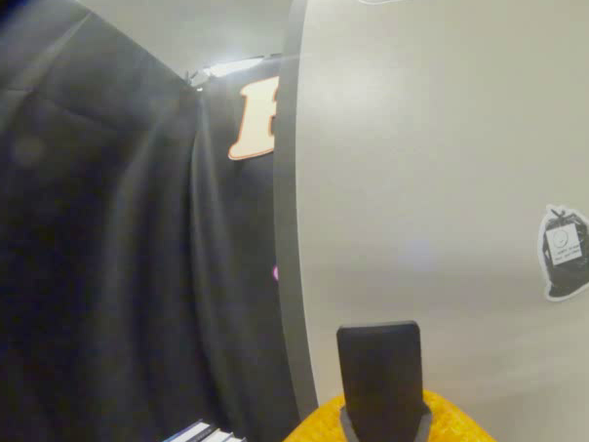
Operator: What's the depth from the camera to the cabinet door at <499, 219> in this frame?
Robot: roughly 129 mm
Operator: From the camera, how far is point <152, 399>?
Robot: roughly 699 mm
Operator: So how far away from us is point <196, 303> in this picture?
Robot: roughly 912 mm
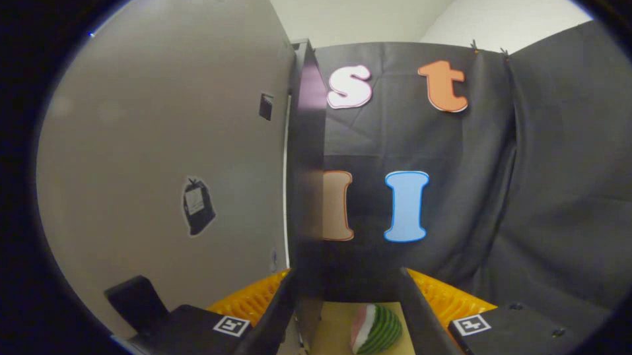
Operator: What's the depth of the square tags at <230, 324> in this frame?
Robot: roughly 65 mm
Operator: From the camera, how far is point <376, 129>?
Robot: roughly 760 mm
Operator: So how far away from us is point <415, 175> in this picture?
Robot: roughly 716 mm
